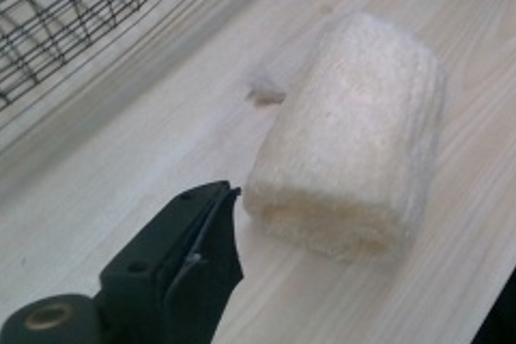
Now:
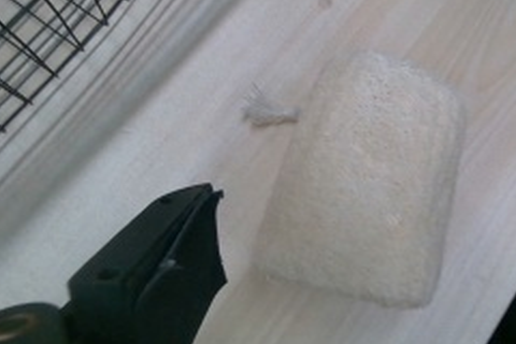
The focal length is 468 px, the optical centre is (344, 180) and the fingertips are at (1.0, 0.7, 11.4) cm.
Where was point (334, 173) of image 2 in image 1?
[322, 100]
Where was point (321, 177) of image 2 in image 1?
[310, 104]
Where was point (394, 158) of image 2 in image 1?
[377, 90]
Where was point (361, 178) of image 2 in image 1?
[347, 104]
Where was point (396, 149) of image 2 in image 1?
[379, 83]
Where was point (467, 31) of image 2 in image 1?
[453, 40]
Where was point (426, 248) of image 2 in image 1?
[405, 167]
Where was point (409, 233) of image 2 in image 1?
[390, 149]
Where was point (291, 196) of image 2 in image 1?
[283, 124]
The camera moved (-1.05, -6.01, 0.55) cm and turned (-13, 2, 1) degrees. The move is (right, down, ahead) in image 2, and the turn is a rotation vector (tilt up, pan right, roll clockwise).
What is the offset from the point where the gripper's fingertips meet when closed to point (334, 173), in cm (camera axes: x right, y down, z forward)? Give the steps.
Match in image 1: (322, 100)
Lens distortion: small
With the camera's turn undone = (322, 100) rotated by (13, -2, -1) degrees = (301, -16)
Shift in y = -16 - 173 = -189 px
Pixels from centre = -16 - 180 = -196 px
Depth = (focal length × move down - pixels from centre × move ahead) / shift = (468 × (-6.01) - (-196) × 0.55) / (-189) = (-2812.68 - (-107.8)) / (-189) = -2704.88 / (-189) = 14.3 cm
Right of the camera = (x - centre x) × depth / focal length = (334 - 344) × 14.3 / 468 = -0.3 cm
Down from the camera = (y - centre y) × depth / focal length = (173 - 180) × 14.3 / 468 = -0.2 cm
Offset = (right, down, depth) - fingertips = (-0.3, -0.2, 14.3) - (1.0, 0.7, 11.4) = (-1.3, -0.9, 2.9) cm
Would the fingertips close on that exact spot? no
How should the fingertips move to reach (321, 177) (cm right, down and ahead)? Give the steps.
Match in image 1: (310, 104)
Lens distortion: small
With the camera's turn undone = (310, 104) rotated by (13, -2, -1) degrees = (288, -11)
Shift in y = -11 - 177 = -188 px
Pixels from centre = -11 - 180 = -191 px
Depth = (focal length × move down - pixels from centre × move ahead) / shift = (468 × (-6.01) - (-191) × 0.55) / (-188) = (-2812.68 - (-105.05)) / (-188) = -2707.63 / (-188) = 14.4 cm
Right of the camera = (x - centre x) × depth / focal length = (321 - 344) × 14.4 / 468 = -0.7 cm
Down from the camera = (y - centre y) × depth / focal length = (177 - 180) × 14.4 / 468 = -0.1 cm
Offset = (right, down, depth) - fingertips = (-0.7, -0.1, 14.4) - (1.0, 0.7, 11.4) = (-1.7, -0.8, 3.0) cm
Would the fingertips close on that exact spot? no
